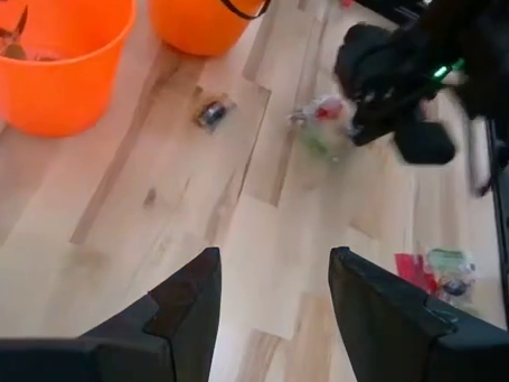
how much to move the arm left or right and up or down so it lines up with the orange bucket near (35,44) Left 223mm, up 79mm
Compute the distance along the gripper's forward axis from the finger tips to the orange bucket near (35,44). About 298mm
